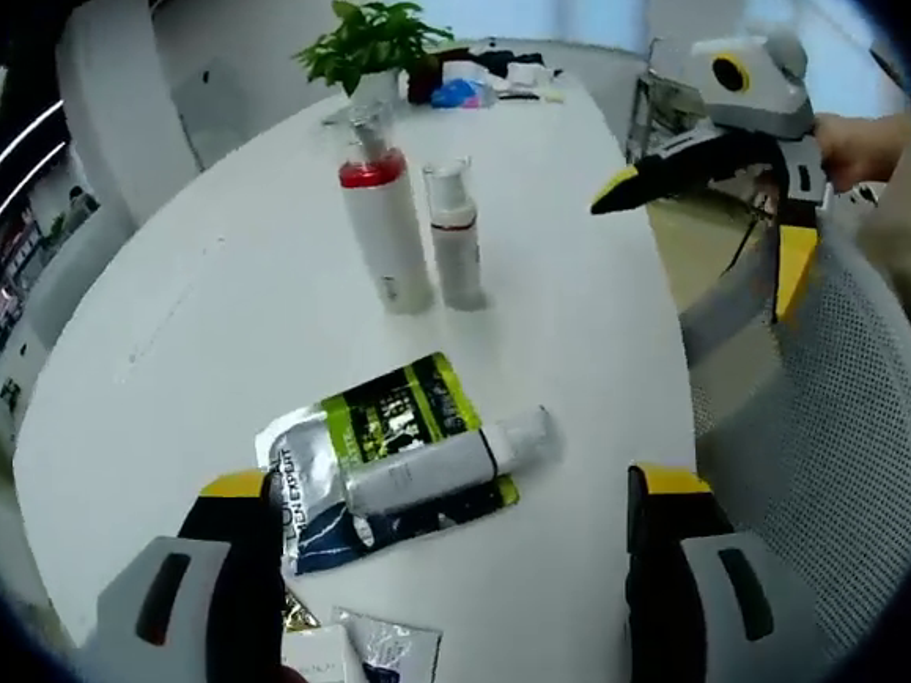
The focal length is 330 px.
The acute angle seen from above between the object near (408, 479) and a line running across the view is 20 degrees.
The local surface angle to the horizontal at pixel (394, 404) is 1 degree.
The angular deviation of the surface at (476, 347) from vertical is 90 degrees.
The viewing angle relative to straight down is 37 degrees.
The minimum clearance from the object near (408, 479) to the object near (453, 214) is 10.4 centimeters.
